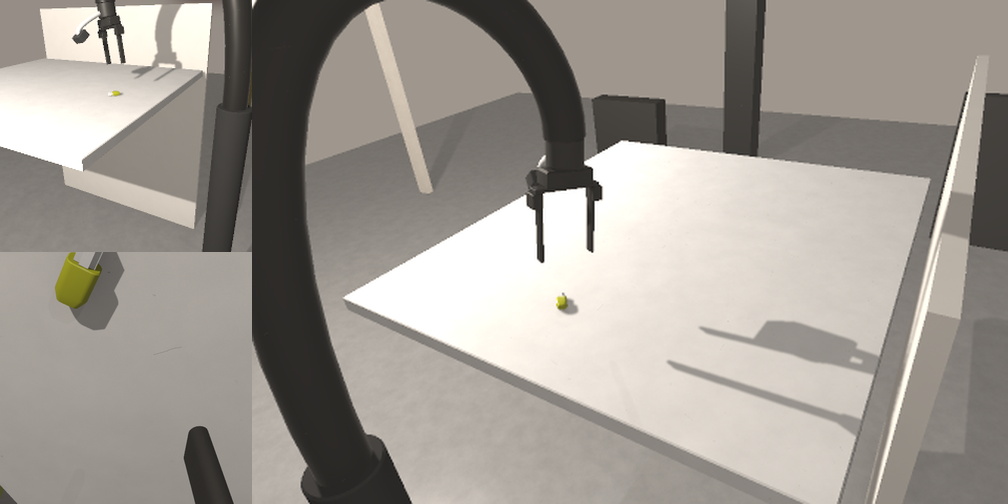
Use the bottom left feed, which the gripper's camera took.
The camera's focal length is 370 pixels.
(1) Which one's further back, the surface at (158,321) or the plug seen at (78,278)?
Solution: the surface at (158,321)
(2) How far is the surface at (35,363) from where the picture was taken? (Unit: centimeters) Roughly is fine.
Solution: approx. 23cm
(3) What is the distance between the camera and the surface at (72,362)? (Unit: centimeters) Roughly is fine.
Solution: approx. 23cm
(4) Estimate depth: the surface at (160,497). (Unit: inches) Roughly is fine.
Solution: approx. 12in
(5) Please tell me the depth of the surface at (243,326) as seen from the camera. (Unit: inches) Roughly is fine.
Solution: approx. 8in
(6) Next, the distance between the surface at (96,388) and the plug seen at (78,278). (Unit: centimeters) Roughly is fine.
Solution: approx. 8cm
